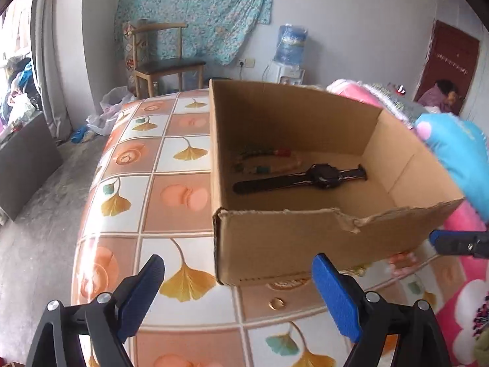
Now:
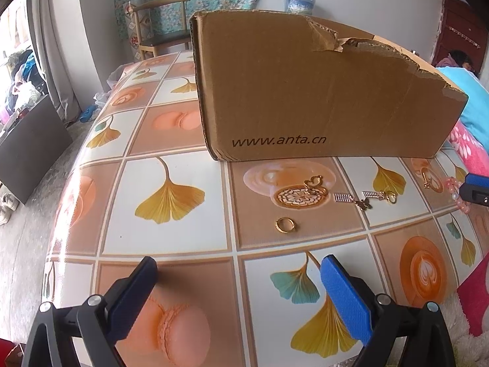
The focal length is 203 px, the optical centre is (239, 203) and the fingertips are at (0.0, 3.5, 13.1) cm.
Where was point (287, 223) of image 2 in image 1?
[277, 302]
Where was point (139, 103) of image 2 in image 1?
[144, 167]
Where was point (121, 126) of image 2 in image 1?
[130, 195]
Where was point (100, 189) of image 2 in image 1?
[122, 264]
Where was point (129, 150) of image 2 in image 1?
[142, 227]
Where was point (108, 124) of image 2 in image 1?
[116, 189]
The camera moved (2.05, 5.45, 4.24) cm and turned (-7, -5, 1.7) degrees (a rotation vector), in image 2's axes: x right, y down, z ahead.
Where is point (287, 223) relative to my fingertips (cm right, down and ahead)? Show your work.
In image 1: (277, 302)
Lens distortion: too large to triangulate
Depth by eye ≈ 13.0 cm
Right of the camera ≈ 3.2 cm
Down from the camera ≈ 1.4 cm
Offset = (right, down, depth) - fingertips = (3.2, 1.4, 13.0) - (0.0, 3.5, 13.1) = (3.2, -2.1, -0.1) cm
Between the fingers? no
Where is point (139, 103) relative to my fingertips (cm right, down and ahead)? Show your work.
In image 1: (144, 167)
Lens distortion: too large to triangulate
Depth by eye ≈ 22.7 cm
Right of the camera ≈ -13.4 cm
Down from the camera ≈ -13.4 cm
Offset = (right, down, depth) - fingertips = (-13.4, -13.4, 22.7) - (0.0, 3.5, 13.1) = (-13.4, -16.9, 9.6) cm
Between the fingers? no
